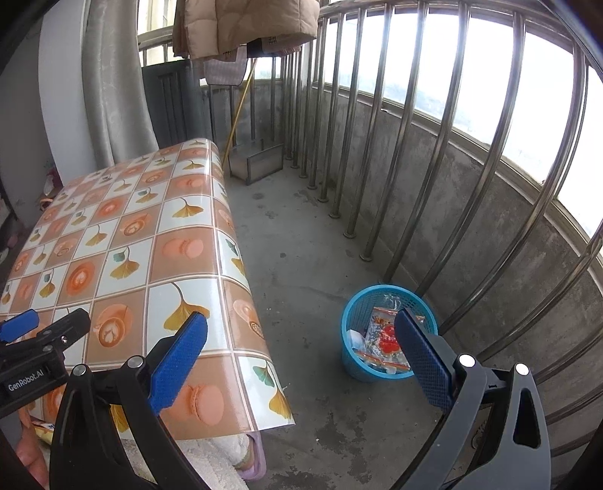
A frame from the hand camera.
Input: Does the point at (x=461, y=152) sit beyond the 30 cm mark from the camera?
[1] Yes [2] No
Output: [1] Yes
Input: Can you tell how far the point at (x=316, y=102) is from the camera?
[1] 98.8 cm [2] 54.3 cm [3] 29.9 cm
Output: [1] 98.8 cm
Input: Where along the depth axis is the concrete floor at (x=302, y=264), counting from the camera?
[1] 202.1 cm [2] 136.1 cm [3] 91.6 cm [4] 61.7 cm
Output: [3] 91.6 cm
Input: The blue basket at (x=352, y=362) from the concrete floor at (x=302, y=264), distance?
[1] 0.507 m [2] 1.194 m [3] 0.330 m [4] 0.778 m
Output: [1] 0.507 m
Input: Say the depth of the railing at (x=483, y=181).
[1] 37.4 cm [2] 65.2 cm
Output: [1] 37.4 cm
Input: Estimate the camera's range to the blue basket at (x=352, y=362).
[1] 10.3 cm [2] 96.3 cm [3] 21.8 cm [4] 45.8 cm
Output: [4] 45.8 cm
